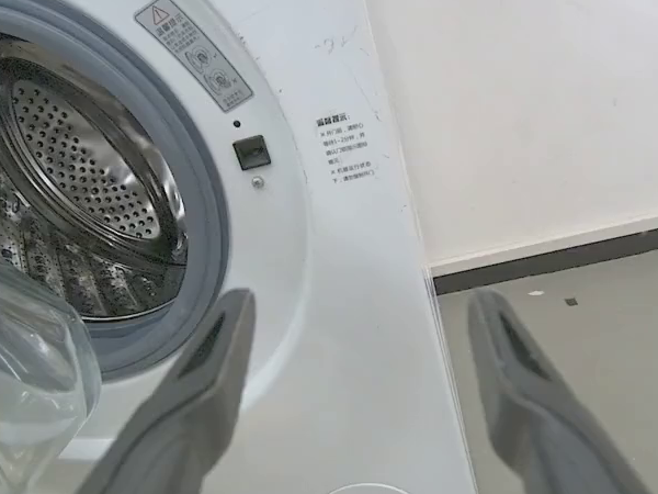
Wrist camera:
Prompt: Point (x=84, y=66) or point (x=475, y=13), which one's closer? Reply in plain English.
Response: Point (x=84, y=66), by the look of it.

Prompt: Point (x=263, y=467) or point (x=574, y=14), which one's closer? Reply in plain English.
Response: Point (x=263, y=467), by the look of it.

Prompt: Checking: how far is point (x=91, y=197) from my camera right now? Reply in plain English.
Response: 848 mm, roughly.

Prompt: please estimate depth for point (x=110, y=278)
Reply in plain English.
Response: Roughly 829 mm.

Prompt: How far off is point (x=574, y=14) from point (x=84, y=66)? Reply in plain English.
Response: I get 694 mm.

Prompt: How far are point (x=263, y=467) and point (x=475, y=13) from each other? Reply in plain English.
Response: Around 675 mm, point to point.

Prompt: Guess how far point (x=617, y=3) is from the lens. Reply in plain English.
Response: I'd say 767 mm.

